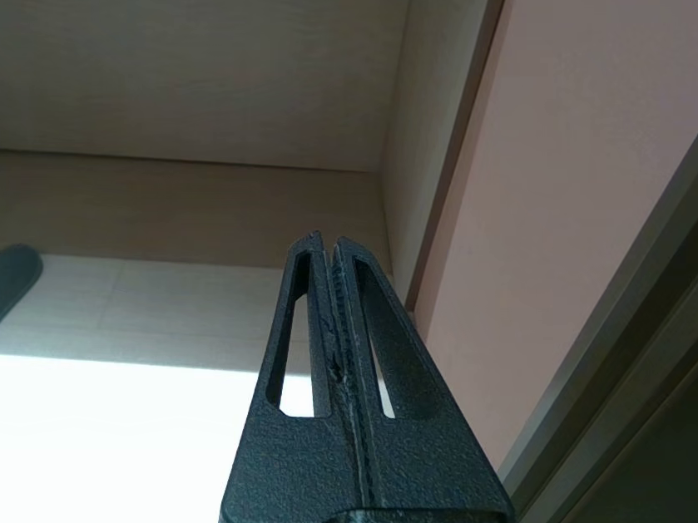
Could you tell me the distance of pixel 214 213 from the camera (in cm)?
119.4

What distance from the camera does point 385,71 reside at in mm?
1226

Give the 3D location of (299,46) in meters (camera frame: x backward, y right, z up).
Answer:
(-1.180, -0.110, 0.468)

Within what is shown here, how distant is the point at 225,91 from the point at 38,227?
1.679ft

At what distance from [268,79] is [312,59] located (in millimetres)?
109

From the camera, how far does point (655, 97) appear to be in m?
0.347

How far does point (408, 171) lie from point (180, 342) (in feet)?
1.674

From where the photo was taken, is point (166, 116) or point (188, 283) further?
point (166, 116)

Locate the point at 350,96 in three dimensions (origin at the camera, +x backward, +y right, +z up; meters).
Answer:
(-1.259, 0.002, 0.380)

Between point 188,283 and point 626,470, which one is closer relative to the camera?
point 626,470

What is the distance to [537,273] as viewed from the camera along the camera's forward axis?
49.5 cm

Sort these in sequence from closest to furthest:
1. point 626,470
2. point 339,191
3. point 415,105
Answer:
point 626,470
point 415,105
point 339,191

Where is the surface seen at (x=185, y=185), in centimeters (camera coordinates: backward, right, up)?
(-125.7, -38.6, 18.0)

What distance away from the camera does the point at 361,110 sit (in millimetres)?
1281

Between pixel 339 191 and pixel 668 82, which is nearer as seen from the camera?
pixel 668 82

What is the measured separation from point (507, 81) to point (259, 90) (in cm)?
76.2

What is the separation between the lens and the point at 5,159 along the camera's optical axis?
1.258m

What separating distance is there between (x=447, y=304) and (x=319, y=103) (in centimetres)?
68.7

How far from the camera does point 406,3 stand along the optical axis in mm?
1137

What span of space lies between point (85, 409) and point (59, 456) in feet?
0.269

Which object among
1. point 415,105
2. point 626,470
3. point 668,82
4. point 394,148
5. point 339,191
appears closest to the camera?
point 668,82

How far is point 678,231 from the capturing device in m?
0.308

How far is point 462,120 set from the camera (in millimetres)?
734
